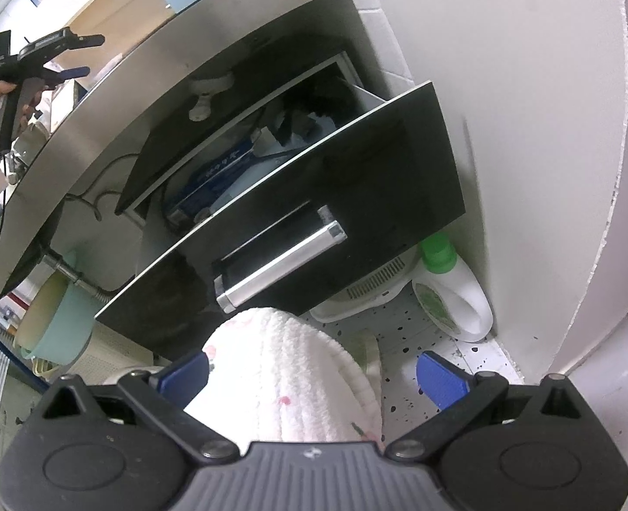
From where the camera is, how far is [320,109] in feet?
1.55

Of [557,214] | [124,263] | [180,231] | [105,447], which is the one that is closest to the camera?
[105,447]

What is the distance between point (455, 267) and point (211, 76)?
57.0 cm

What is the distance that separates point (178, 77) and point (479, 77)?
1.065ft

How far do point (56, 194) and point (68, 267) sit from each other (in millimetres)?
461

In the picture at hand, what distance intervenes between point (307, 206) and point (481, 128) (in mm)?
195

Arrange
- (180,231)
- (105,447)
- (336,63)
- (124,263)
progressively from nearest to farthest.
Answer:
(105,447) < (336,63) < (180,231) < (124,263)

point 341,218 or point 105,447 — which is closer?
point 105,447

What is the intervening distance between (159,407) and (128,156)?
914 millimetres

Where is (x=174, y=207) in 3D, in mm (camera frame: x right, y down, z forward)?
(-259, -92, 566)

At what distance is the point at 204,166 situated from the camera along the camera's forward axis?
1.830ft

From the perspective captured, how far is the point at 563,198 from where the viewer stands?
0.21 meters

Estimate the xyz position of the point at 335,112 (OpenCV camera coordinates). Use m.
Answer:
(0.035, -0.227, 0.482)

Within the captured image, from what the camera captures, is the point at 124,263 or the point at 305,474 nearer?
the point at 305,474

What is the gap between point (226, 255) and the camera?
0.33m

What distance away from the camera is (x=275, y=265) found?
1.007 feet

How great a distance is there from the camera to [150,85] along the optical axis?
31.6cm

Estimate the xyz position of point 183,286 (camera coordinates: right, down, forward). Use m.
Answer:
(-0.140, 0.032, 0.328)

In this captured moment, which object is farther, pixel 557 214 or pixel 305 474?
pixel 557 214

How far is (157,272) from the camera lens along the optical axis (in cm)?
30.7

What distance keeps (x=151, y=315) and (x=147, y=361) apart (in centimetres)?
84.2

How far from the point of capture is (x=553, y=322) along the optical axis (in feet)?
1.05

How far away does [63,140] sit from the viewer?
309 millimetres
